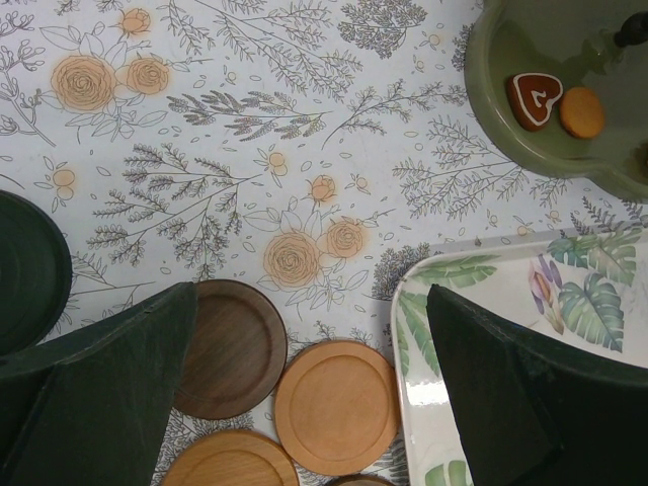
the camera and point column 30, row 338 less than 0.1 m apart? No.
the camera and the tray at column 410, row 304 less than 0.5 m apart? Yes.
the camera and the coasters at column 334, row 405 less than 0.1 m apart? No.
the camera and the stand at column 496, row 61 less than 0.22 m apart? No.
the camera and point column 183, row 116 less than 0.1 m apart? No.
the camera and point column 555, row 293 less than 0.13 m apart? No.
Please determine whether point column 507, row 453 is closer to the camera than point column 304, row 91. Yes.
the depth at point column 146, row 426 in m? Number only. 0.11
